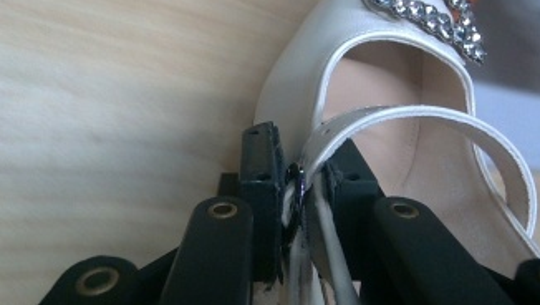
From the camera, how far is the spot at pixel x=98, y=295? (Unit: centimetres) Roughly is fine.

approx. 5cm

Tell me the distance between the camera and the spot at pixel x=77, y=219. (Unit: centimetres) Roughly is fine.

approx. 13cm

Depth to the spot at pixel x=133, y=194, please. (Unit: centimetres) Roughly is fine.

approx. 14cm

